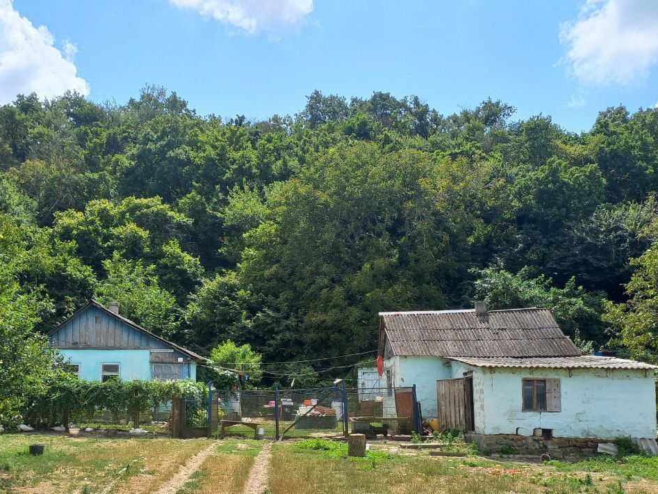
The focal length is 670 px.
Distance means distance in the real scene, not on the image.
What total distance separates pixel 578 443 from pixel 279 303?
80.5 ft

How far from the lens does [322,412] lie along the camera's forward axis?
84.9 feet

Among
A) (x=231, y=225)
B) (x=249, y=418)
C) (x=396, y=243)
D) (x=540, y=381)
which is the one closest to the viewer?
(x=540, y=381)

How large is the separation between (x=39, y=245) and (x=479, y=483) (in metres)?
36.8

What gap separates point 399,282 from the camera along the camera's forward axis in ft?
135

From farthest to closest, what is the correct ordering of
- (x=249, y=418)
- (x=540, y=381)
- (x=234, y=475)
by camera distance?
(x=249, y=418) > (x=540, y=381) > (x=234, y=475)

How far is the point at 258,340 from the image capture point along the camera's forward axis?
137ft

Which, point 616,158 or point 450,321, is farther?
point 616,158

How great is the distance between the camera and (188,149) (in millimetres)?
59572

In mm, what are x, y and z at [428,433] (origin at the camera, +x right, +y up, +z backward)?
(3414, -6400, -23099)

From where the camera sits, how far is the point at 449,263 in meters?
44.4

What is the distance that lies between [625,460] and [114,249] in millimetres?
40118

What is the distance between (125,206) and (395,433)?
3651 centimetres

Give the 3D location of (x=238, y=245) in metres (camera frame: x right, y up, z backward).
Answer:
(-6.98, 0.08, -51.23)

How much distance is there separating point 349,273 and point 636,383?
2287 cm

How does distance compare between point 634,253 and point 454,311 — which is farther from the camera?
point 634,253

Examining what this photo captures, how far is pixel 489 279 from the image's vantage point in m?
41.5

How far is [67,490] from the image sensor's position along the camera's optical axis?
12.3 m

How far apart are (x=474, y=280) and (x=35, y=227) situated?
31.4m

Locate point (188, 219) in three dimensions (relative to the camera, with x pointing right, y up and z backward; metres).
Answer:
(-11.37, 2.22, -53.61)

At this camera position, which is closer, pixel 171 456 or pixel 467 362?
pixel 171 456

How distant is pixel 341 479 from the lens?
1395cm

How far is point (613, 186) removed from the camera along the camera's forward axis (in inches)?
1893
